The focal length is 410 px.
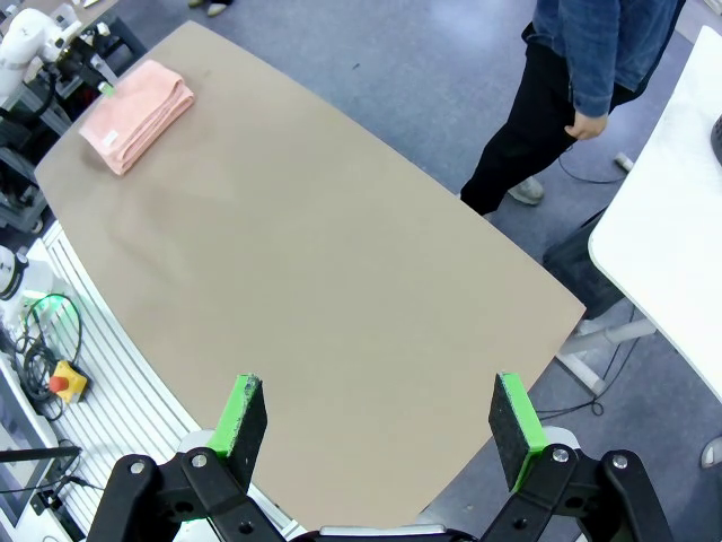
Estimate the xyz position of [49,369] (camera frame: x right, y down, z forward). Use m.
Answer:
(-0.793, 0.232, 0.802)

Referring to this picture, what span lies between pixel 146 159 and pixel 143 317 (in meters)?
0.352

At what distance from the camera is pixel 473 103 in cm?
178.8

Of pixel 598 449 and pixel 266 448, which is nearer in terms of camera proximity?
pixel 266 448

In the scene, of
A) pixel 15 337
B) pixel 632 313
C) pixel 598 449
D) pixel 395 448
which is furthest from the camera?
pixel 632 313

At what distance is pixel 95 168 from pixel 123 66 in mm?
1885

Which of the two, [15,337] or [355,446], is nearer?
[355,446]

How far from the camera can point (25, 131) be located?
151.8 cm

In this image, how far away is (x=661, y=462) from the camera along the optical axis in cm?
131.0

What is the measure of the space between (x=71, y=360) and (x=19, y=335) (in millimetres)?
187

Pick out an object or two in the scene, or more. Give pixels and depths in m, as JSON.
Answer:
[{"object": "red stop button", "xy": [62, 383], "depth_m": 0.729}, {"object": "towel", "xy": [137, 102], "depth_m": 0.769}]

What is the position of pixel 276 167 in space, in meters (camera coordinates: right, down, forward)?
(-0.163, -0.211, 0.751)

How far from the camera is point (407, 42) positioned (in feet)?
6.285

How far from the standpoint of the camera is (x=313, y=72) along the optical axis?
189.6 centimetres

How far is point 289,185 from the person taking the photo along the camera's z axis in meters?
0.740

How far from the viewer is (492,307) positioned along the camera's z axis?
2.159 feet

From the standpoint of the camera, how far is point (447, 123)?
176.6 centimetres

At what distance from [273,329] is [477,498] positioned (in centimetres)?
119.4
